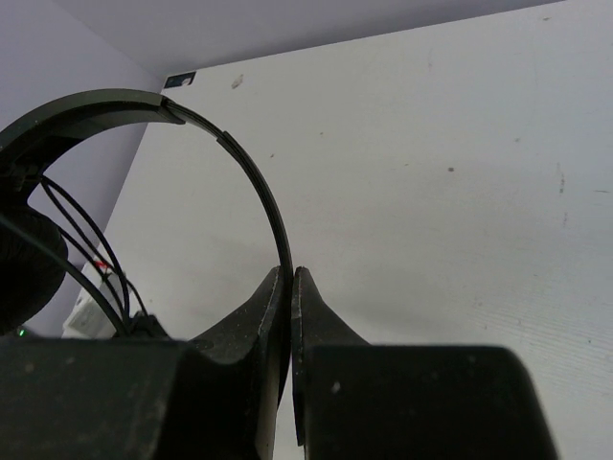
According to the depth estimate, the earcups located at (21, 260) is 15.2 cm from the camera.
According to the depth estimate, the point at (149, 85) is 89.5 cm from the camera.
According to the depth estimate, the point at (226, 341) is 7.7 cm from the camera.
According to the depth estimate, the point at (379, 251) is 45.3 cm from the camera.
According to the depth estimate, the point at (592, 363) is 31.4 cm from the camera.
